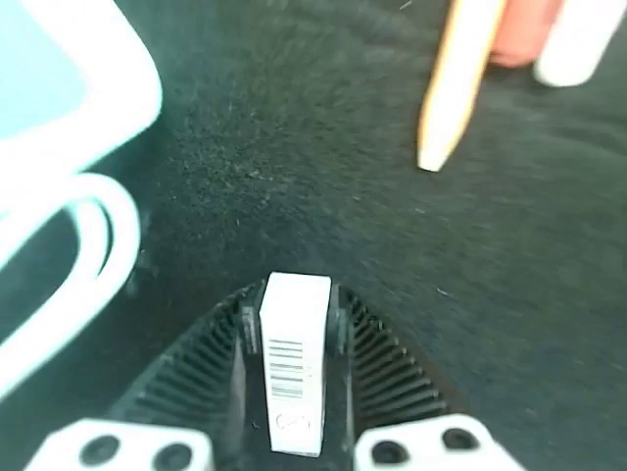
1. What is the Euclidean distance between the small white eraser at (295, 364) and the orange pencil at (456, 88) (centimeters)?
roughly 9.5cm
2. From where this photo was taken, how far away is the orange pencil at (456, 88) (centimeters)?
Its depth is about 13.5cm.
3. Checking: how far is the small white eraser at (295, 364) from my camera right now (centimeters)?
I'd say 13.0cm.
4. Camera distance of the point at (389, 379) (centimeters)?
About 9.7cm from the camera.
